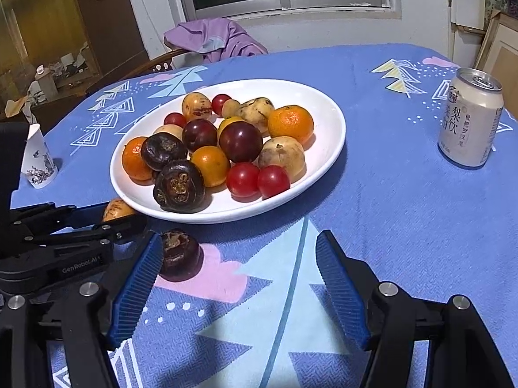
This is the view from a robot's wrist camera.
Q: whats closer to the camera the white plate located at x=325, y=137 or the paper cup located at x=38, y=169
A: the white plate
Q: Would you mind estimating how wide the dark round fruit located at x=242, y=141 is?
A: 36 mm
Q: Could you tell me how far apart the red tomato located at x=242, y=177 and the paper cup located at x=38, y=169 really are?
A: 323 mm
